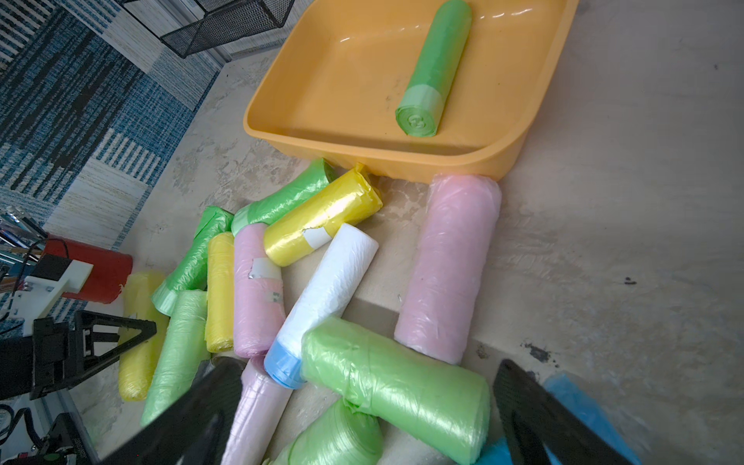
Prompt: Which would a tape measure from the camera show a bigger reading for, the pale green roll seen at <394, 386> or the yellow roll seen at <140, 290>?
Response: the yellow roll

Prompt: From the camera's view, does putting your hand on the right side of the pink roll seen at <446, 266> and pushing move the pink roll seen at <446, 266> toward the yellow roll seen at <140, 290>?
Response: yes

Prompt: Which side should I shove the yellow roll seen at <140, 290> from, right or left, so it slides out of the frame across the closer side edge?
Response: right

Prompt: If they were exactly equal in size, which would fill less of the frame: the yellow roll seen at <140, 290> or the pale green roll seen at <394, 386>?
Response: the yellow roll

Prompt: If the photo is cropped starting at the lower edge, would the pink roll seen at <446, 266> be removed before the pale green roll seen at <394, 386>?
Response: no

